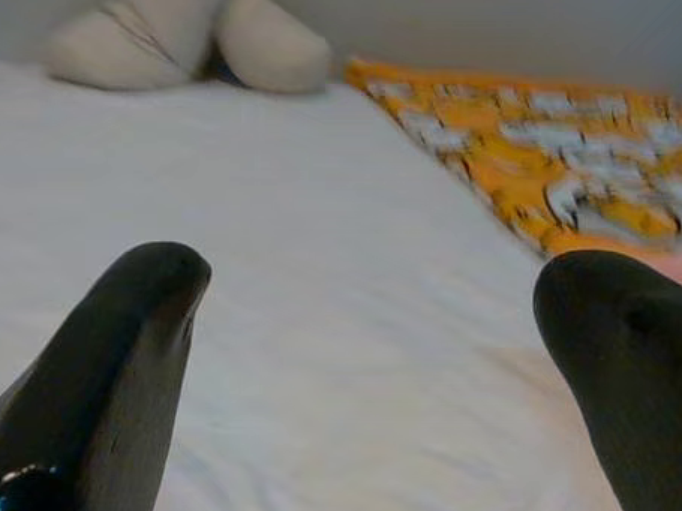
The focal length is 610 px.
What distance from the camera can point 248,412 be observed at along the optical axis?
0.355 m

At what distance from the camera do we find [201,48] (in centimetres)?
99.0

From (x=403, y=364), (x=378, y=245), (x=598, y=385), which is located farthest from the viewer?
(x=378, y=245)

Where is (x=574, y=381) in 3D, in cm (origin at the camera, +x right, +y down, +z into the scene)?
(3.6, 2.0, 9.7)

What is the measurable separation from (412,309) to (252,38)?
66.1 centimetres

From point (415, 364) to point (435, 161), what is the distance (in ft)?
1.471

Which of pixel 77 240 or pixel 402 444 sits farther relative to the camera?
pixel 77 240

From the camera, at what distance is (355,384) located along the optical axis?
392 mm

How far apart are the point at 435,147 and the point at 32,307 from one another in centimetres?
57.6

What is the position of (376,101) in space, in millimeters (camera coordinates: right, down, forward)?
(60, -263, 1031)

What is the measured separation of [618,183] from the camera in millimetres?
790

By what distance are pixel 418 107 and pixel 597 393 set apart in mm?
961

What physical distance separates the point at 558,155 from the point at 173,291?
2.813ft

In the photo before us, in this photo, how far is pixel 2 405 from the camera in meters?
0.063

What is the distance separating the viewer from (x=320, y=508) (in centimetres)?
30.4

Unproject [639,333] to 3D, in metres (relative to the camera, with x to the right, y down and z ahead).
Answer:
(0.037, 0.010, 0.078)

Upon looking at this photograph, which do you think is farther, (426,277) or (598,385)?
(426,277)

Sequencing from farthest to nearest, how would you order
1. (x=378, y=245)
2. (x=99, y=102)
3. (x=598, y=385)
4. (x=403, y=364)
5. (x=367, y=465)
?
(x=99, y=102), (x=378, y=245), (x=403, y=364), (x=367, y=465), (x=598, y=385)

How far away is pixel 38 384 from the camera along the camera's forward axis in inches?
2.52

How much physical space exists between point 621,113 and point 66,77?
38.02 inches

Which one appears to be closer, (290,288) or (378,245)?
(290,288)

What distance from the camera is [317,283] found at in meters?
0.498

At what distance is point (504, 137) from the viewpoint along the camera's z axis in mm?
917
